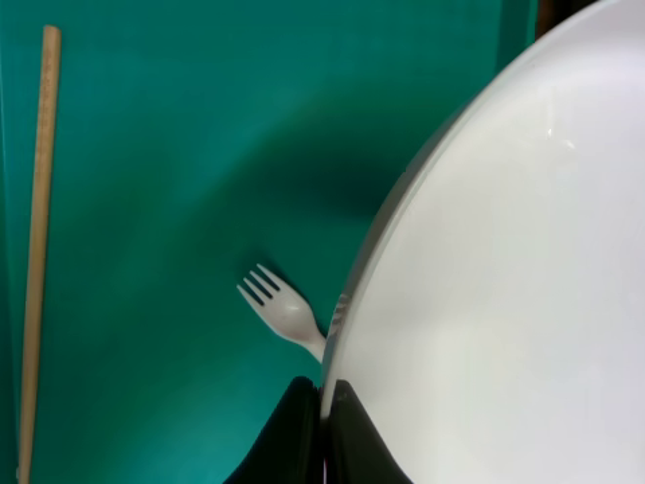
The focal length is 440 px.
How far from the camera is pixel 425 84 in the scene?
26.6 centimetres

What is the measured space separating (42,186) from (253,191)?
10.4 centimetres

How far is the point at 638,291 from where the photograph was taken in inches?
4.99

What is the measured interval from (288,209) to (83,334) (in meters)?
0.128

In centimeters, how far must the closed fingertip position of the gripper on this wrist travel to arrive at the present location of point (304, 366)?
18.0

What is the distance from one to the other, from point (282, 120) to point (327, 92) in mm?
31

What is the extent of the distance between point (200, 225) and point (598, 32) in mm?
196

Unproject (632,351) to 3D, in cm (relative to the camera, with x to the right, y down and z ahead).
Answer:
(9.5, 3.4, 13.3)

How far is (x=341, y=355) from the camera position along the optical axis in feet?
0.266

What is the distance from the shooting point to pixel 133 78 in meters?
0.219

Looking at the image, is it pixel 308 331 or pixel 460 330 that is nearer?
pixel 460 330

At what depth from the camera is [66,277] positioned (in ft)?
0.732

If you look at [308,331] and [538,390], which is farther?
[308,331]

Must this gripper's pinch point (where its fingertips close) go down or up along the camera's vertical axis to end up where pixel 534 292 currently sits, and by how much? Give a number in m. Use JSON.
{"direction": "up", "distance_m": 0.021}

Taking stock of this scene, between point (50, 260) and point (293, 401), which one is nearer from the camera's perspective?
point (293, 401)

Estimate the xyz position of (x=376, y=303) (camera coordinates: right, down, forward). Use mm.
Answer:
(12, 13, 96)

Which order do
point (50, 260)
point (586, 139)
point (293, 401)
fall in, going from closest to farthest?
point (293, 401) → point (586, 139) → point (50, 260)

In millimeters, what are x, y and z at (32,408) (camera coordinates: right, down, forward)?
(-152, 87, 226)

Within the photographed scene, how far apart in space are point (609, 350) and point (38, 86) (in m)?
0.258

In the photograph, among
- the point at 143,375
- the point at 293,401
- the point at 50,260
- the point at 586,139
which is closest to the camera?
the point at 293,401

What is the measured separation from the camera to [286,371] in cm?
26.7

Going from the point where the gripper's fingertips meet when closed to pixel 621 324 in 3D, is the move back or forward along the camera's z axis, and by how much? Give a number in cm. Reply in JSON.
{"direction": "forward", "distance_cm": 3.3}

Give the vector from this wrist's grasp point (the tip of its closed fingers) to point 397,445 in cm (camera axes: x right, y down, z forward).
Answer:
(1.9, 1.6, 1.2)

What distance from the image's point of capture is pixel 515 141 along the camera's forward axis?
99 mm

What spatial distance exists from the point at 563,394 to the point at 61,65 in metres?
0.249

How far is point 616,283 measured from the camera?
12.2 cm

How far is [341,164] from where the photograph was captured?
10.14 inches
